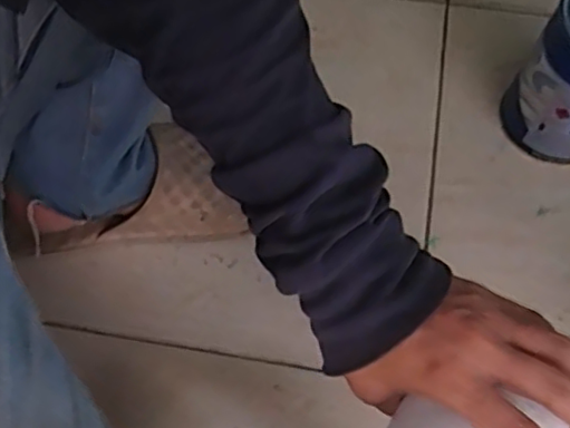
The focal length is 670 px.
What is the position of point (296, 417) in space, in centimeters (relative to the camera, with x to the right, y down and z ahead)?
(0.8, 16.4, 52.5)

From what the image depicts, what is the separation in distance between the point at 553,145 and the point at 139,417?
1.383 ft

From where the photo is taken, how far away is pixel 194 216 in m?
0.550

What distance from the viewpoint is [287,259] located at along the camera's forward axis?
0.335 meters

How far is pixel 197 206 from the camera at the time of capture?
0.545 metres

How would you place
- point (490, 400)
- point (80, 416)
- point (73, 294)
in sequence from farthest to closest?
point (73, 294)
point (80, 416)
point (490, 400)

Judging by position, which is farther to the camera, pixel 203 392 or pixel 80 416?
pixel 203 392

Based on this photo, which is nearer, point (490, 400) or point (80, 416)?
point (490, 400)

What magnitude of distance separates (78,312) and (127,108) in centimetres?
17.6

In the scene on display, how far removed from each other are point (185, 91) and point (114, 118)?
0.189 m

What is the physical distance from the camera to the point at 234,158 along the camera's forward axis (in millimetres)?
331

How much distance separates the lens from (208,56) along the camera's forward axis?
0.312m

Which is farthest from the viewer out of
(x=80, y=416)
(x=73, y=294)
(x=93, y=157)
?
(x=73, y=294)

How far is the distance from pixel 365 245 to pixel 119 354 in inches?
11.48

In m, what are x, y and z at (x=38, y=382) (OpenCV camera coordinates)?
(-0.144, 0.098, 0.369)

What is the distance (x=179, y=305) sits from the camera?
560mm

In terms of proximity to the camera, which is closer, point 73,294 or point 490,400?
point 490,400

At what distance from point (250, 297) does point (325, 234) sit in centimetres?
24.6

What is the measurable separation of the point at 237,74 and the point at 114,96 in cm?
20.6

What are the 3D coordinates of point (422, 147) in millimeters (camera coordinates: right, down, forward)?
(126, -59, 665)

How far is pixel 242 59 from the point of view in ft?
1.021

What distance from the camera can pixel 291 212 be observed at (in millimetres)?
327

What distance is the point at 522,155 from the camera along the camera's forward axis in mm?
645
